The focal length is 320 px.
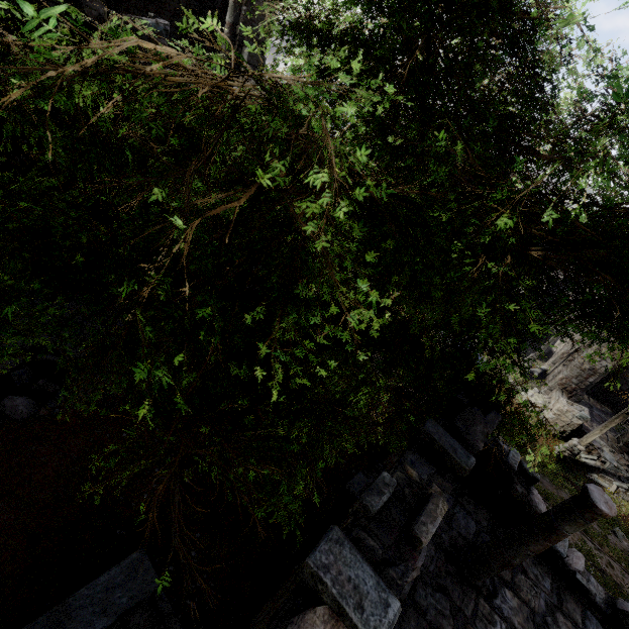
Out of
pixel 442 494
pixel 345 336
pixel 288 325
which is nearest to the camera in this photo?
pixel 345 336

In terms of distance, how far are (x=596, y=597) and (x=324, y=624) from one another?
11452 mm

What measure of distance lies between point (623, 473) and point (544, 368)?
33.3ft

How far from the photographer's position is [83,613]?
17.3 feet

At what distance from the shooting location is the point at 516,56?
387cm

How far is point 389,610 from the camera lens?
264 centimetres

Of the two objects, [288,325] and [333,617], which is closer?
[288,325]

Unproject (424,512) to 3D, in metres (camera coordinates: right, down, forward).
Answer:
(1.22, 2.20, 3.59)

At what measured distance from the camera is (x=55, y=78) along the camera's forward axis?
353 centimetres

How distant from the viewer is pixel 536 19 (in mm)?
3411

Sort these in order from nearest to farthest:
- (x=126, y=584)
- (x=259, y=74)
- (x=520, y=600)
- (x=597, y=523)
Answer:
(x=259, y=74), (x=126, y=584), (x=520, y=600), (x=597, y=523)

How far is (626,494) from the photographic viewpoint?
16.7 metres

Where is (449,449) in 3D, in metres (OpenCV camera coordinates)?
(1.88, 1.88, 4.50)

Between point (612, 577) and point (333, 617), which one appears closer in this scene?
point (333, 617)

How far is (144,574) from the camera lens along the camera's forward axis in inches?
233

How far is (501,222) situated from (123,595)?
26.0 ft

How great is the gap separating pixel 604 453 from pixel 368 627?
2255 cm

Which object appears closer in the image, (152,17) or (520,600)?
(520,600)

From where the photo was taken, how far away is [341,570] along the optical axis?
108 inches

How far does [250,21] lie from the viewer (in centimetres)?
1333

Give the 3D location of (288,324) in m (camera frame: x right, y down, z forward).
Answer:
(-0.19, 0.07, 2.34)

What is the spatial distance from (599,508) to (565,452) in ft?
46.0

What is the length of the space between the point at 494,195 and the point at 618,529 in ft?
65.2
